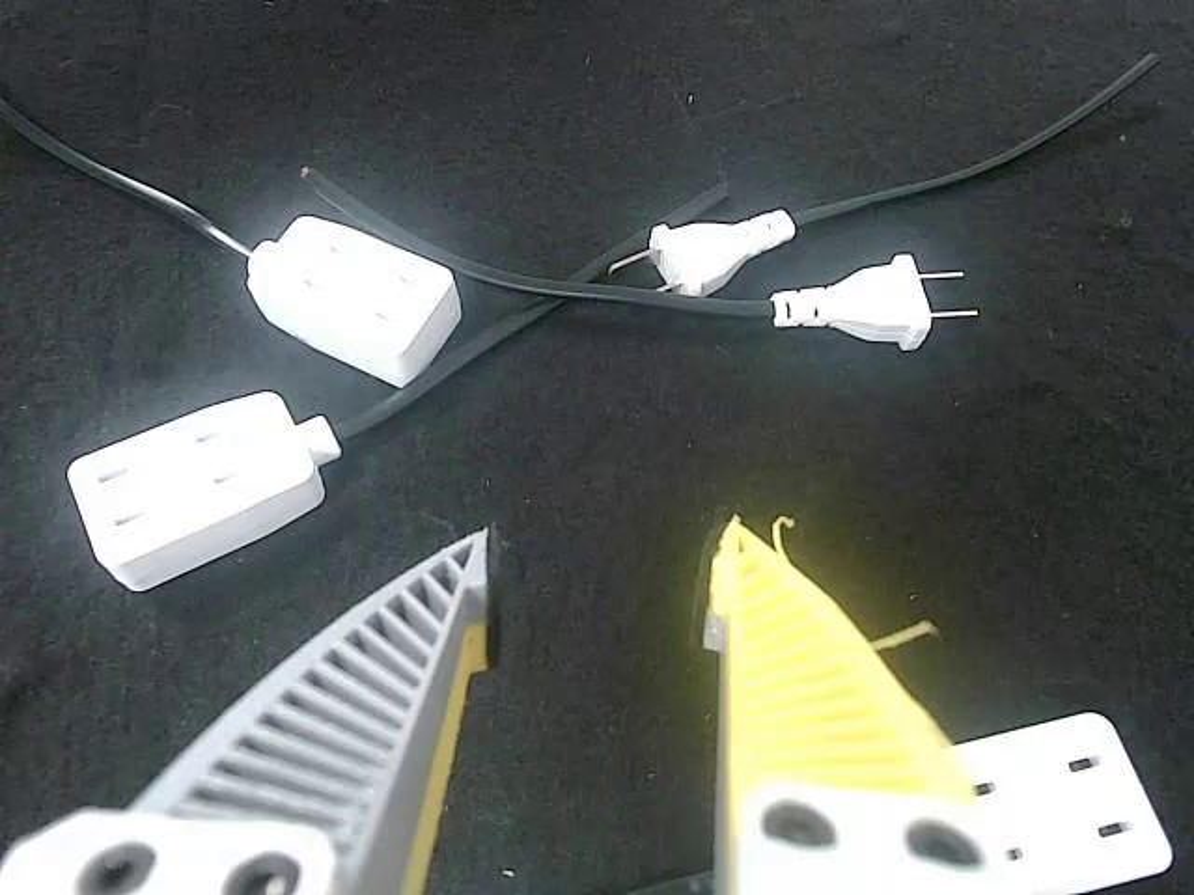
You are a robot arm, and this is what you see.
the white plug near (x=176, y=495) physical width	3.3 cm
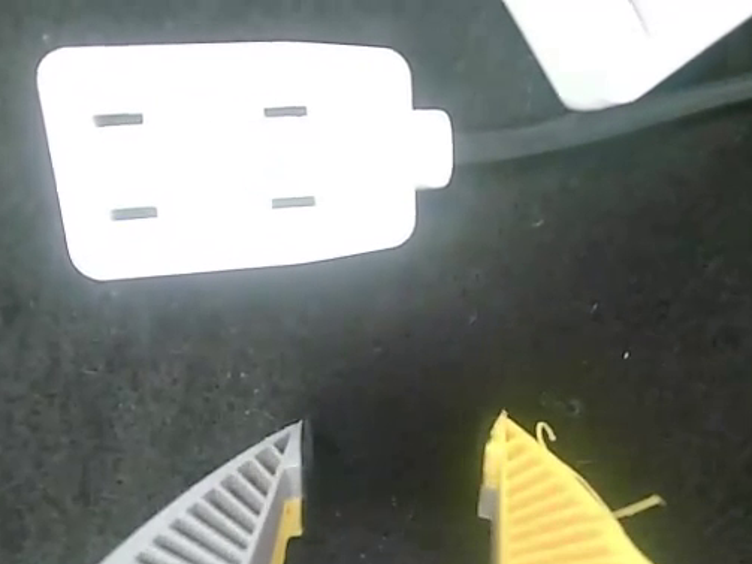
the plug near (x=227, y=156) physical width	2.9 cm
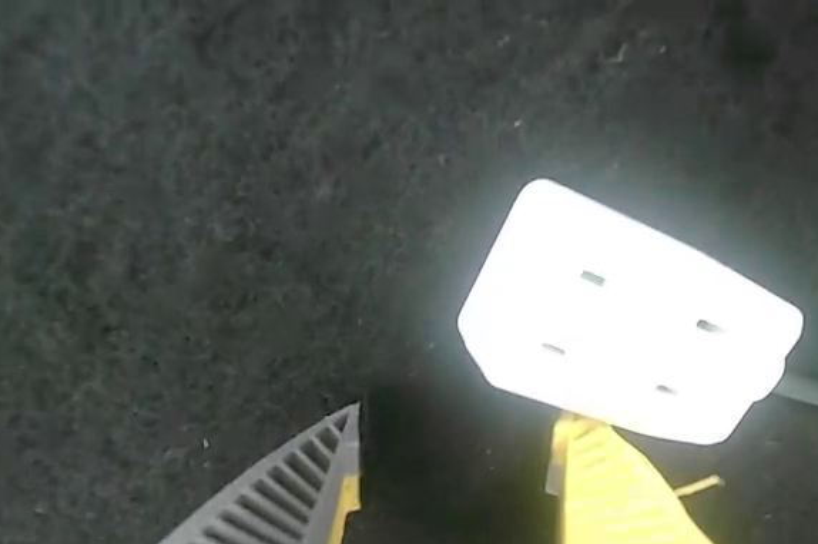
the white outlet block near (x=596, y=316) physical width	2.8 cm
